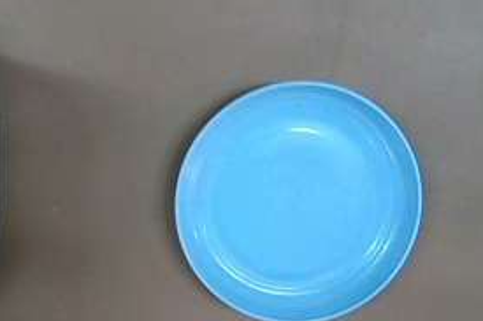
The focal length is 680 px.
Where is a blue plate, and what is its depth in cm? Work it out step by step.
Pixel: (301, 190)
Edge pixels: (176, 202), (420, 202)
Span in pixels = 420 - 176 = 244 px
Real span ≈ 19.7 cm
Distance = focal length * real span / span in pixels = 680 * 19.7 / 244 = 54.9 cm
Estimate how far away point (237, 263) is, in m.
0.561
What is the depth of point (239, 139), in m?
0.543
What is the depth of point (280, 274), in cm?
56.5
